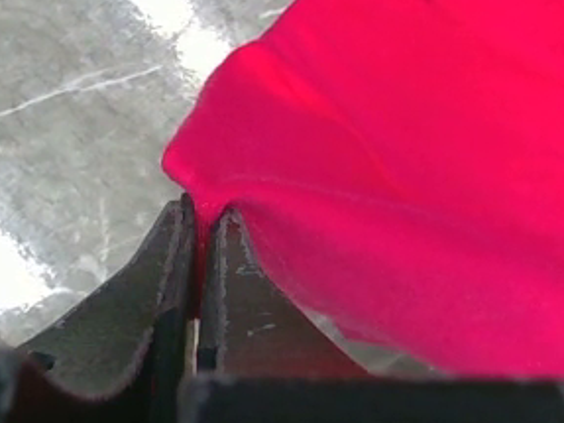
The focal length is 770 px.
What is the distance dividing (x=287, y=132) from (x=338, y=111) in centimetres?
2.6

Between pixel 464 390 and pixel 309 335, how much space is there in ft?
0.177

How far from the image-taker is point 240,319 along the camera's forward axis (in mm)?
91

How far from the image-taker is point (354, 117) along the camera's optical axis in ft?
1.110

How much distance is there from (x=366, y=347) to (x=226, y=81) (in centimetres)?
12.9

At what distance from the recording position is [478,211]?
0.346 meters

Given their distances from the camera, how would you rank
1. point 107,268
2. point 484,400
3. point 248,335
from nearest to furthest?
1. point 484,400
2. point 248,335
3. point 107,268

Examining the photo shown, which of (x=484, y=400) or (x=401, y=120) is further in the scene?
(x=401, y=120)

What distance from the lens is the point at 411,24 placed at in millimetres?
338

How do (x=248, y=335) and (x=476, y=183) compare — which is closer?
(x=248, y=335)

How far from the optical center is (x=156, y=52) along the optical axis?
32.6 cm

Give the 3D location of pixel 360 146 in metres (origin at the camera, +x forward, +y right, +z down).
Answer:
(0.338, 0.034, -0.029)

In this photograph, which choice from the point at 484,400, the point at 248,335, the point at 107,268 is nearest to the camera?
the point at 484,400

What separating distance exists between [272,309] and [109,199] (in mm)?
243

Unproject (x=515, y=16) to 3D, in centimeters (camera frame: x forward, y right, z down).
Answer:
(34.2, 10.5, -8.7)

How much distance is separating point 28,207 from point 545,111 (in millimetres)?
231

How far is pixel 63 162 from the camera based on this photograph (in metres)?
0.322

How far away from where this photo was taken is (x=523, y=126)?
34.8 centimetres

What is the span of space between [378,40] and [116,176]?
0.128 meters

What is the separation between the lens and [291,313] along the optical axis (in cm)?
9.4

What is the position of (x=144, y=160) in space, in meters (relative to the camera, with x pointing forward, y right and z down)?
(0.327, -0.059, -0.022)

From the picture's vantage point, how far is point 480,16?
341 millimetres

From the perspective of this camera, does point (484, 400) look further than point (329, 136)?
No
